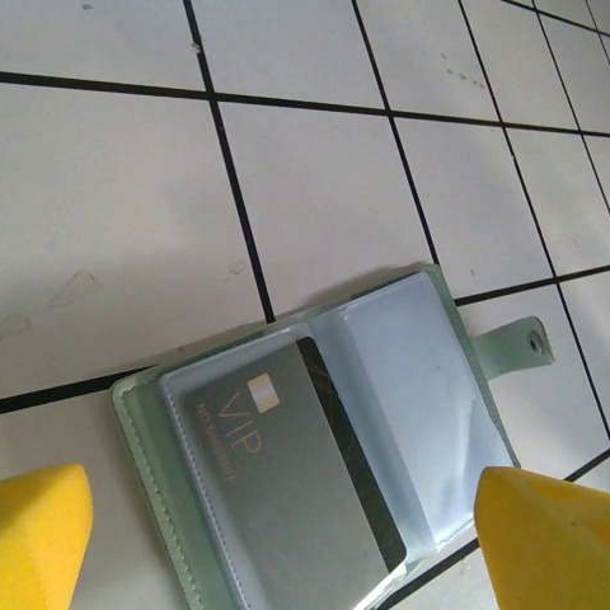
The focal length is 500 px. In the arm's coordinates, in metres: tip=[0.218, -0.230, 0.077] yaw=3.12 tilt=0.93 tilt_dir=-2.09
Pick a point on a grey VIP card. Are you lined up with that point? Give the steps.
Grey VIP card: at (277, 478)
Going straight down, the gripper lands at: (161, 484)
Error right in the image ≈ 0.035 m
Error up in the image ≈ 0.002 m
Image right, in the arm's axes = (cos(yaw), sin(yaw)) = (cos(3.12), sin(3.12)) = (-1.000, 0.022)
Image up, in the arm's axes = (-sin(yaw), cos(yaw)) = (-0.022, -1.000)
Move = error right × image right + error up × image up = 0.035 × (-1.000, 0.022) + 0.002 × (-0.022, -1.000) = (-0.035, -0.001) m
Target = tip + move = (0.218, -0.230) + (-0.035, -0.001) = (0.183, -0.231) m
Distance to move = √((-0.035)² + (-0.001)²) = 0.035 m
Lined up (within 0.02 m)? 0.035 ≥ 0.02, so no
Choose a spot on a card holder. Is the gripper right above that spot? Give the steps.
Card holder: at (411, 369)
Going straight down, the gripper lands at: (161, 484)
Error right in the image ≈ 0.094 m
Error up in the image ≈ 0.042 m
Image right, in the arm's axes = (cos(yaw), sin(yaw)) = (cos(3.12), sin(3.12)) = (-1.000, 0.022)
Image up, in the arm's axes = (-sin(yaw), cos(yaw)) = (-0.022, -1.000)
Move = error right × image right + error up × image up = 0.094 × (-1.000, 0.022) + 0.042 × (-0.022, -1.000) = (-0.095, -0.040) m
Target = tip + move = (0.218, -0.230) + (-0.095, -0.040) = (0.123, -0.270) m
Distance to move = √((-0.095)² + (-0.040)²) = 0.103 m
Lined up (within 0.02 m)? 0.103 ≥ 0.02, so no
